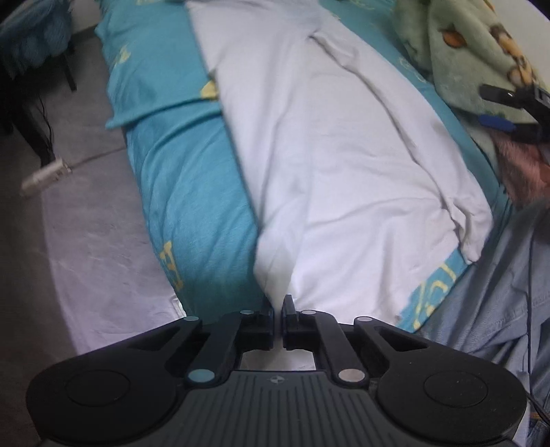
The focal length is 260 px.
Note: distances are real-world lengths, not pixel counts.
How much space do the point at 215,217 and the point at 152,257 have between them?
16.60 inches

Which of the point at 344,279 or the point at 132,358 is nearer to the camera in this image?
the point at 132,358

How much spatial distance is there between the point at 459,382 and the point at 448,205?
28.1cm

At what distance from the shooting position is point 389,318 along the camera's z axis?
213 mm

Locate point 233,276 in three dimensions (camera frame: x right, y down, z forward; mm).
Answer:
(-38, 31, 213)

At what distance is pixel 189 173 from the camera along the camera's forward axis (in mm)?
227

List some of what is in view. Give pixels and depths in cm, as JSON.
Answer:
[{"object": "teal bedsheet", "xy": [193, 192], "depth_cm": 22.5}]

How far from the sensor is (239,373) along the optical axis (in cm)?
6.2

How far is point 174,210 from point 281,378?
205 millimetres

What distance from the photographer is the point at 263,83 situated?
0.248 meters

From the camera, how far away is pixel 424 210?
255 millimetres

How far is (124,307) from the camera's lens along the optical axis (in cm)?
51.2

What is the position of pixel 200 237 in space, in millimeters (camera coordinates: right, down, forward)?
(-69, -2, 221)

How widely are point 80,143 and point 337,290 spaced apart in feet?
2.710

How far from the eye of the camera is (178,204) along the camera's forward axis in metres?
0.226

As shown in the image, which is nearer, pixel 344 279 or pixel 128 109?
pixel 344 279

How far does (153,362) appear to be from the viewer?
0.061 metres

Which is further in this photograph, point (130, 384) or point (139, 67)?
point (139, 67)
